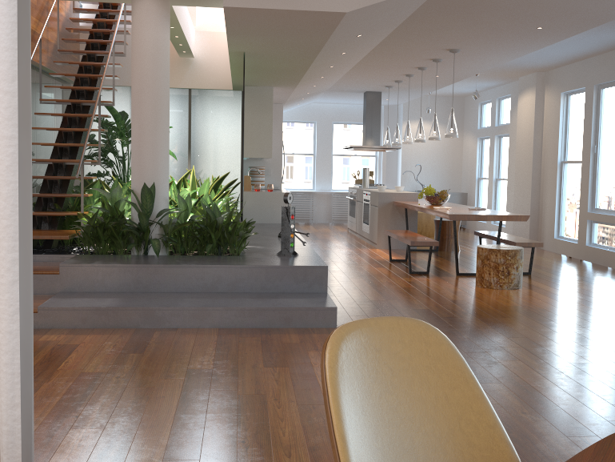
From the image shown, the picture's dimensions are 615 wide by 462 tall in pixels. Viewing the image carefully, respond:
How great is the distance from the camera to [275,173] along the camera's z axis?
40.8 ft

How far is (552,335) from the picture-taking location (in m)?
5.03

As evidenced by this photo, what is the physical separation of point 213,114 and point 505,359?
7.06 m

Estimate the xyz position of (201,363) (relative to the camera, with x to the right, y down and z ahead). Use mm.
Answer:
(-617, 771, 4170)

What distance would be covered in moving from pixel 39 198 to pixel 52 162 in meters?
0.44

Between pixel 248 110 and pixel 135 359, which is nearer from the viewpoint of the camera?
pixel 135 359

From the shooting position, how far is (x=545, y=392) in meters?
3.72

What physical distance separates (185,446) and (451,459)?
1418 mm

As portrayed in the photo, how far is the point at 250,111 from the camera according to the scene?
32.2 feet

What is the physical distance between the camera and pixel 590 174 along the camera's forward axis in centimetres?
937

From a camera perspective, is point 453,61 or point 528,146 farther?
point 528,146

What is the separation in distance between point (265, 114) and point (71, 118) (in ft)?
9.33

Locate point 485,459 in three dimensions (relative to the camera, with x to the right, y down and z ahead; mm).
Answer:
(469, 600, 1864)

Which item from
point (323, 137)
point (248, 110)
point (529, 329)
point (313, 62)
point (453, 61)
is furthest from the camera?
point (323, 137)

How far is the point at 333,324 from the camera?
203 inches

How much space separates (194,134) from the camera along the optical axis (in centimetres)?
1043

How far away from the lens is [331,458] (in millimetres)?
2829

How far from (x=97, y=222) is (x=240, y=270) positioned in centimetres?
147

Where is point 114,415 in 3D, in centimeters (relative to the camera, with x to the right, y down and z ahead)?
(-88, 84, 327)

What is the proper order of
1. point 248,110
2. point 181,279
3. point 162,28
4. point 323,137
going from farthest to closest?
point 323,137 → point 248,110 → point 162,28 → point 181,279

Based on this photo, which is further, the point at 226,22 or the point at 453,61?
the point at 453,61

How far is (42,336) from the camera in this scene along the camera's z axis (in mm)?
4736

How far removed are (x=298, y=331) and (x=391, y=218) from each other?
5.58 metres
